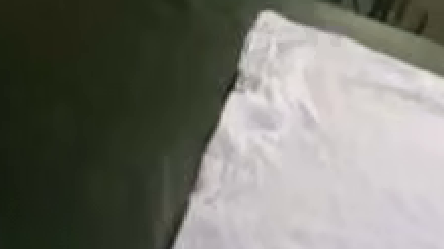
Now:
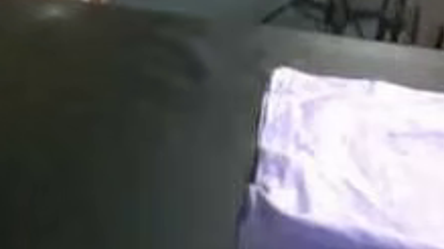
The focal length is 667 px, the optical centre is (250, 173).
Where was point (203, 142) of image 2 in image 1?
[173, 61]
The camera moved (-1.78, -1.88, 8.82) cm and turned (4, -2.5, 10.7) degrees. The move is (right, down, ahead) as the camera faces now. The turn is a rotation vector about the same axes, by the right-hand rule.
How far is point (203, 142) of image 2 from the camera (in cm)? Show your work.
In image 1: (173, 61)
Lens distortion: small
Corrected for the turn = (173, 61) rotated by (-4, 2.5, -10.7) degrees = (188, 122)
Shift in y = 122 - 142 = -20 px
Pixels from centre = 122 - 173 = -51 px
Depth = (focal length * move down - pixels from centre * move ahead) / shift = (667 * (-1.88) - (-51) * 8.82) / (-20) = (-1253.96 - (-449.82)) / (-20) = -804.14 / (-20) = 40.2 cm
